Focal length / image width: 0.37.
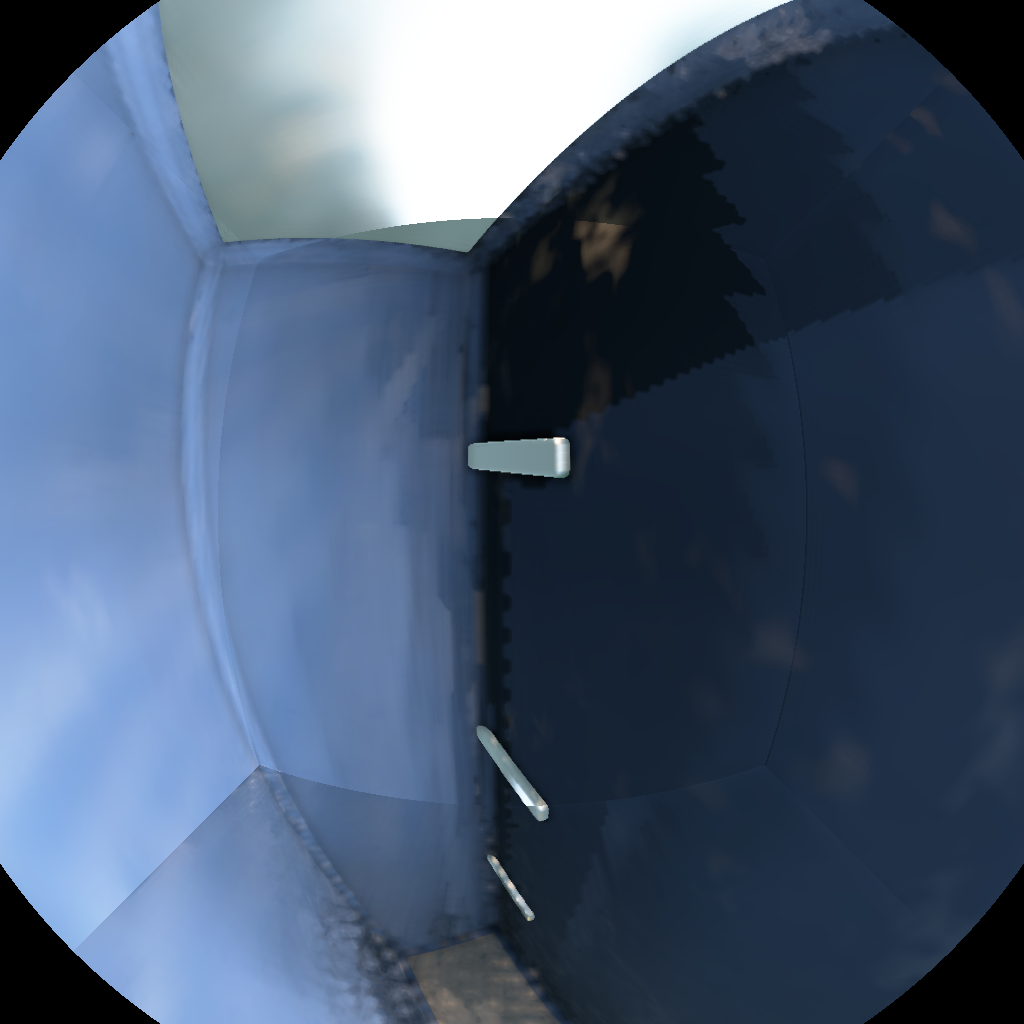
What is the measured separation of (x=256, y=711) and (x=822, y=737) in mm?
433

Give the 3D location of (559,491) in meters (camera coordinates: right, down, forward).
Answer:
(0.030, -0.013, 0.234)

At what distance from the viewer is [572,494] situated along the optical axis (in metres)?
0.222

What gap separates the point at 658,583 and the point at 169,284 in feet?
1.202

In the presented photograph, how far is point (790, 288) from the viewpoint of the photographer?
8.9 centimetres

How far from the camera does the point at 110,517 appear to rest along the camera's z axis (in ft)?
0.380

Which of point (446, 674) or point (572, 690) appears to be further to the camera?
point (446, 674)

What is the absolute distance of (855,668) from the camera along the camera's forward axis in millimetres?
79

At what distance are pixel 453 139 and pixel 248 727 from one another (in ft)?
1.682

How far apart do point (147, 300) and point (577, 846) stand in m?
0.517

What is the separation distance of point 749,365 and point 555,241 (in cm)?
17.2

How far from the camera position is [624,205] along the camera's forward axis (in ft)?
0.488

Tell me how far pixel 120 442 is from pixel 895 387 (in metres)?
0.340

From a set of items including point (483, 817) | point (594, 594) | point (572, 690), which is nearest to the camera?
point (594, 594)

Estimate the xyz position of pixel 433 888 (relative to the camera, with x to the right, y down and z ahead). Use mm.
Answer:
(-139, 668, 412)

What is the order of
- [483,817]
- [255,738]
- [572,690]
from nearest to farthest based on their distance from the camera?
[572,690] < [255,738] < [483,817]

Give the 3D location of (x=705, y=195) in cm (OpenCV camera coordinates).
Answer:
(8.5, -13.8, 10.6)

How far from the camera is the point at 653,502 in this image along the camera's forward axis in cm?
16.5

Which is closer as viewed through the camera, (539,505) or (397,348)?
(539,505)

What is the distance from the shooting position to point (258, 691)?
0.913ft

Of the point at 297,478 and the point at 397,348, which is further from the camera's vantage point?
the point at 397,348

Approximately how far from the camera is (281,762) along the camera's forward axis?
291 millimetres

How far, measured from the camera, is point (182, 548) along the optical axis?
214 millimetres
